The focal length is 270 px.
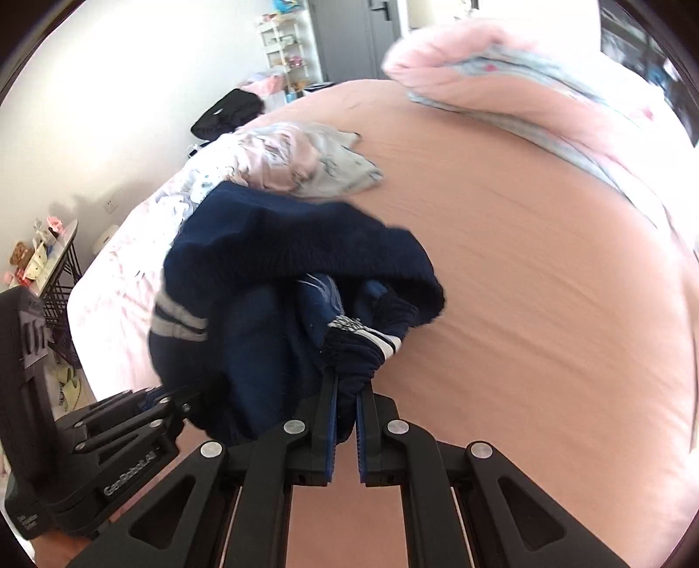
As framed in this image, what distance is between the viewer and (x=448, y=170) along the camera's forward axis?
47.1cm

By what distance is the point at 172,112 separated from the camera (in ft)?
3.874

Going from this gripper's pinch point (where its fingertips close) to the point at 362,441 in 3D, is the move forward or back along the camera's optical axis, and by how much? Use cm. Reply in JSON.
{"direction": "back", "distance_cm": 5.0}

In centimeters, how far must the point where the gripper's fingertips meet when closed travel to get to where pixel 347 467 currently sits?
14.0

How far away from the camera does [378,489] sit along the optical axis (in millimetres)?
199

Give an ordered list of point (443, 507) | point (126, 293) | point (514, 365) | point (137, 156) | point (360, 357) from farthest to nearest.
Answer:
point (137, 156), point (126, 293), point (514, 365), point (360, 357), point (443, 507)

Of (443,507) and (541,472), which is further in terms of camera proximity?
(541,472)

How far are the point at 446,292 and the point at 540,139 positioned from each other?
2.014 feet

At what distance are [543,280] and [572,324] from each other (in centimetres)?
7.6

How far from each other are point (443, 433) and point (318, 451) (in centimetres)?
19.7

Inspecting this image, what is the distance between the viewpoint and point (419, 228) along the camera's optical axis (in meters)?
0.379

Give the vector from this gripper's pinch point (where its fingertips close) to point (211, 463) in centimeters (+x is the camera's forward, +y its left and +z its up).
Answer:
(-6.9, 4.0, -0.9)

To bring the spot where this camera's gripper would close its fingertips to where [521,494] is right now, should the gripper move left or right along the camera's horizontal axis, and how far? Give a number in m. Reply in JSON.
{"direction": "right", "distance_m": 0.046}

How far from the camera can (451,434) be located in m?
0.220

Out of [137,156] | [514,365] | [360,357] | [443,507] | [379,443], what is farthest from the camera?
[137,156]

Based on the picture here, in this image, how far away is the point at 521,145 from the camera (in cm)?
54.2

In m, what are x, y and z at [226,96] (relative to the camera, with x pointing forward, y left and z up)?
(1.419, 0.897, 1.555)

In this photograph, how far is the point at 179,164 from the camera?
147.0 centimetres

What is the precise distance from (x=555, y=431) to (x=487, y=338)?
13.6 cm

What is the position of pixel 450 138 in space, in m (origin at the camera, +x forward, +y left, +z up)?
(0.567, -0.267, 0.431)

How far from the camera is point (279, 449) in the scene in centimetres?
6.7

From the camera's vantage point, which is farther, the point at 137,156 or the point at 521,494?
the point at 137,156

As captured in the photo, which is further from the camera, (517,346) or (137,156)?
(137,156)

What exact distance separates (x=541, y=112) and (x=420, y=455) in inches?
30.71

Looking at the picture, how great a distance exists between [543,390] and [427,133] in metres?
0.658

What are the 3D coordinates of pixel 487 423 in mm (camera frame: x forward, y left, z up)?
(220, -137, -116)

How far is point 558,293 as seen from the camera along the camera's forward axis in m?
0.286
